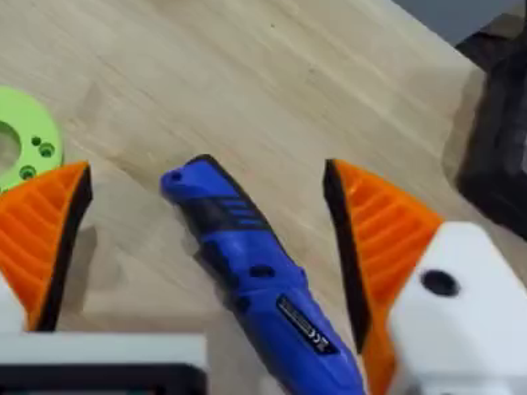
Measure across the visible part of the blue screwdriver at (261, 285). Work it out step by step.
Actual span ≈ 5.2 cm
Opposite edges: (229, 305), (295, 265)
Apparent span = √((295 - 229)² + (305 - 265)²) = 77 px
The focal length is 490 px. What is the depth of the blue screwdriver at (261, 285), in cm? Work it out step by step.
Depth = focal length × actual span / apparent span = 490 × 5.2 / 77 = 33.1 cm
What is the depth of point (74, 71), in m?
0.364
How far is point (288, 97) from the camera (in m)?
0.420
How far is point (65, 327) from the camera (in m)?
0.307
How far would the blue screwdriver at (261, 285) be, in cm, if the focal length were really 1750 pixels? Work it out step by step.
Depth = focal length × actual span / apparent span = 1750 × 5.2 / 77 = 118.2 cm
